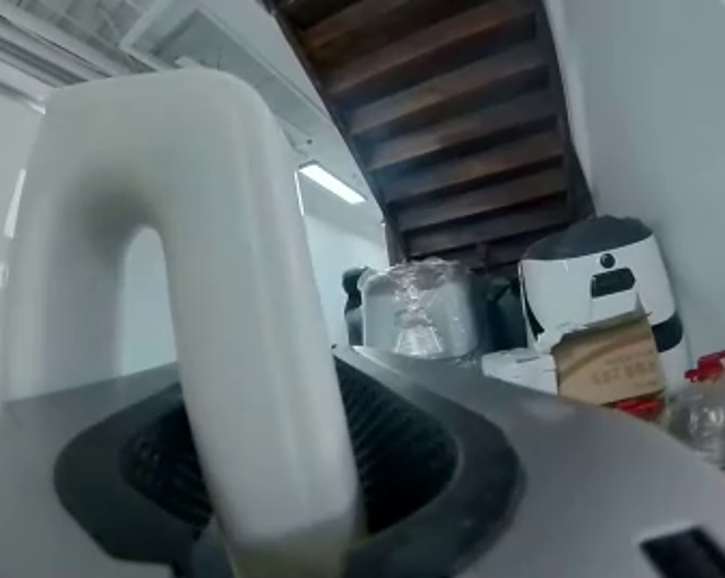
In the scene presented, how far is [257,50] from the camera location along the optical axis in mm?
1506

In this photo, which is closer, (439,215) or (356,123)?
(356,123)

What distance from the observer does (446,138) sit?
1838mm

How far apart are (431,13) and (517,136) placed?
90.9 centimetres

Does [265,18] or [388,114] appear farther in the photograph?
[388,114]

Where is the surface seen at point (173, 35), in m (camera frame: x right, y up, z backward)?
(-1.147, 1.556, -1.389)

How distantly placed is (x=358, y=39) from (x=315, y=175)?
1791 millimetres

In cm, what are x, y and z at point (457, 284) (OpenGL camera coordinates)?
(42.7, 1.1, -151.3)

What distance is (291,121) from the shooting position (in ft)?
8.419

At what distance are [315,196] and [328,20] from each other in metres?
2.844

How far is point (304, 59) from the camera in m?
1.464

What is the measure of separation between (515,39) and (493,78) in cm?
24.3

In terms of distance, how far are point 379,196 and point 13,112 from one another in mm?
2570

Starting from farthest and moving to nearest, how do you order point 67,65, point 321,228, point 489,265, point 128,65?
1. point 321,228
2. point 489,265
3. point 128,65
4. point 67,65

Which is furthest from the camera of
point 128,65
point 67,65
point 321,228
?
point 321,228

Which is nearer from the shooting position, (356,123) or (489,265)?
(356,123)

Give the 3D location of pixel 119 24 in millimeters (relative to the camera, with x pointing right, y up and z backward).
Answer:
(-1465, 1582, -1196)

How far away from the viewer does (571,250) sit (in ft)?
3.932

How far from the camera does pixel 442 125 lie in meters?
1.838

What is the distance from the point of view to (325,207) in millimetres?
4447

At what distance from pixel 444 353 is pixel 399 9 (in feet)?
5.379

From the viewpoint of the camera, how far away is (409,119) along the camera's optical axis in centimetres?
177.0

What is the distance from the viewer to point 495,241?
241.8 cm
